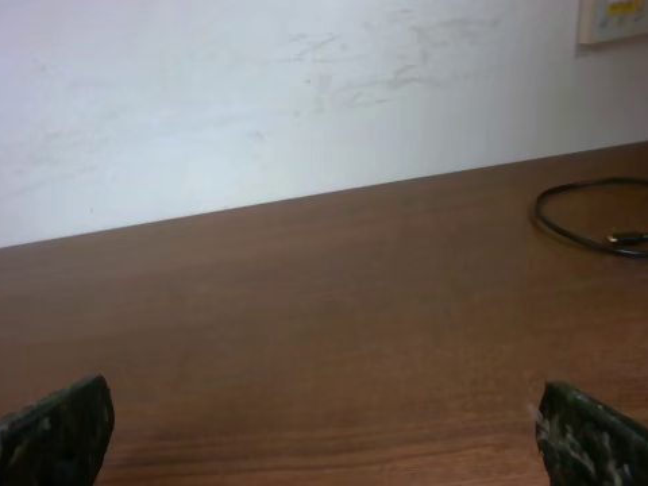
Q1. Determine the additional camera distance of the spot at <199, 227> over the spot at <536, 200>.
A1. 3.9 in

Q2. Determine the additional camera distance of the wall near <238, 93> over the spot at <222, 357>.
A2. 7.7 in

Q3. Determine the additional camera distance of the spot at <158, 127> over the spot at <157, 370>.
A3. 8.5 in

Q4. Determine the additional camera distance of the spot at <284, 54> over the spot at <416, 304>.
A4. 6.2 in

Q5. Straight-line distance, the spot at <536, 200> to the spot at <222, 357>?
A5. 15.3 in

